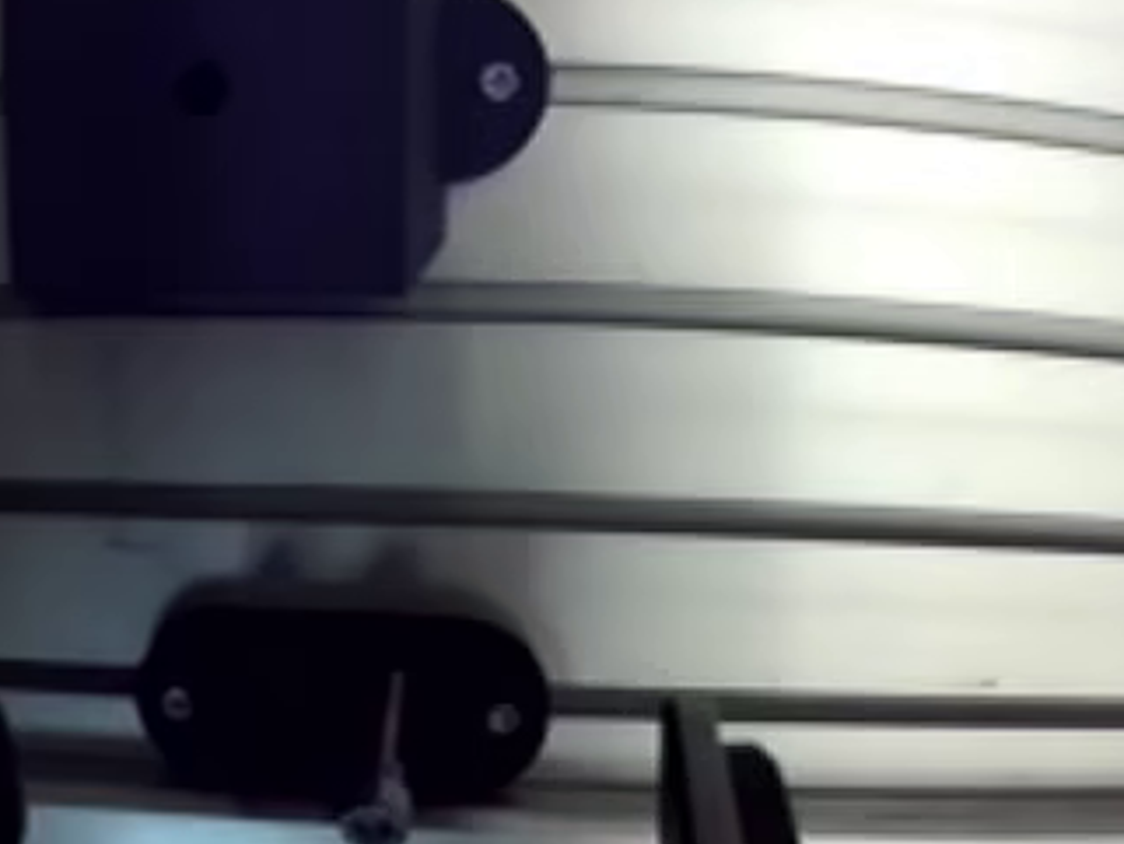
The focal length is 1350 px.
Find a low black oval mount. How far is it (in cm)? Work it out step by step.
Location: (320, 688)
Edge pixels: (134, 694), (547, 707)
Size in pixels = sqrt((547 - 134)^2 + (707 - 694)^2) = 413 px
True size: about 10.4 cm
Distance from the camera = focal length * true size / size in pixels = 1350 * 10.4 / 413 = 34.0 cm
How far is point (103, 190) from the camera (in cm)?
22.1
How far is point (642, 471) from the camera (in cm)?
31.3
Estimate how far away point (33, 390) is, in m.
0.306
